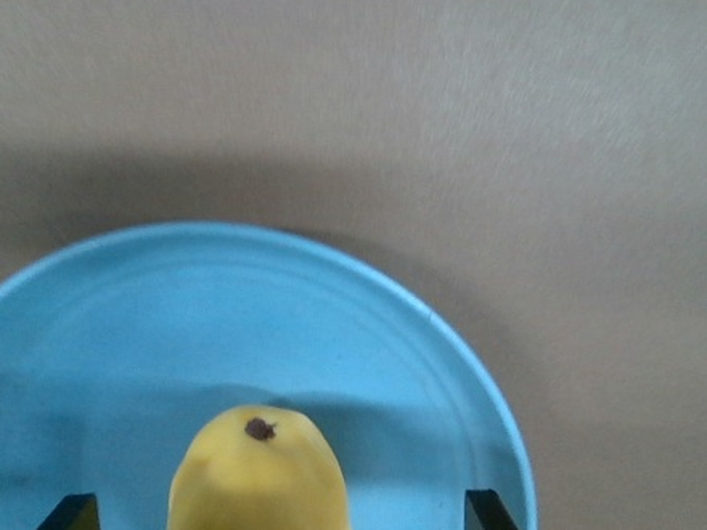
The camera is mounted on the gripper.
With 12 o'clock as straight ahead, which is closer to the direction of the blue plate near column 65, row 383 for a viewer at the camera looking where it looks: 9 o'clock or 3 o'clock?
a. 9 o'clock
b. 3 o'clock

a.

For someone being photographed and looking back at this camera, is the blue plate near column 65, row 383 on their left or right?
a. right
b. left

a.

